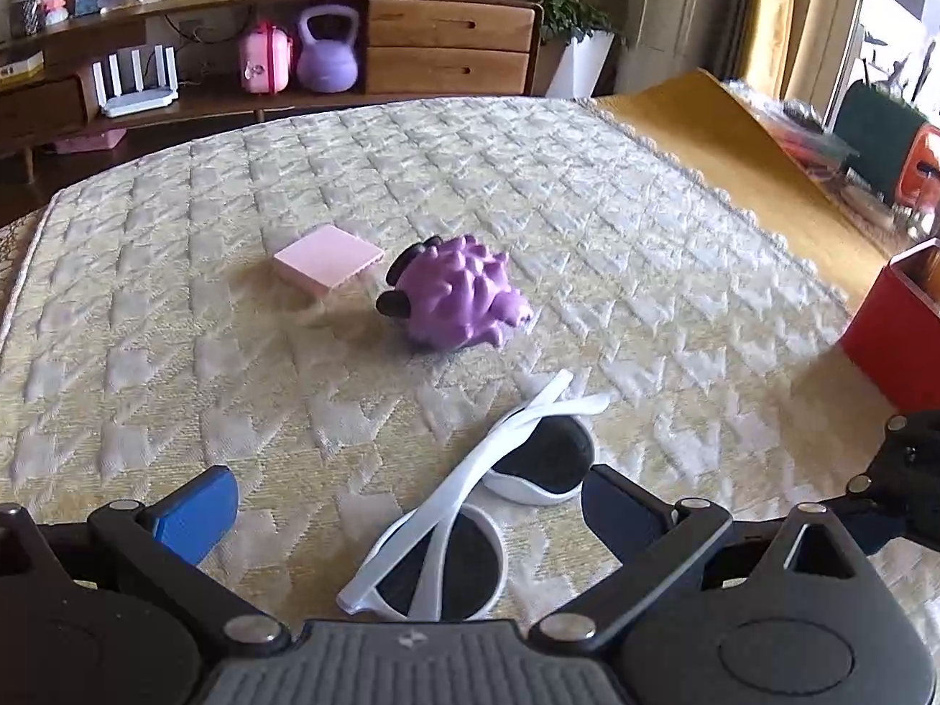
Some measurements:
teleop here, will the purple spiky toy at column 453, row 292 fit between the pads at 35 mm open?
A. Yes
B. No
B.
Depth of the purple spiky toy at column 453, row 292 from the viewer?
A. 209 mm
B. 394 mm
A.
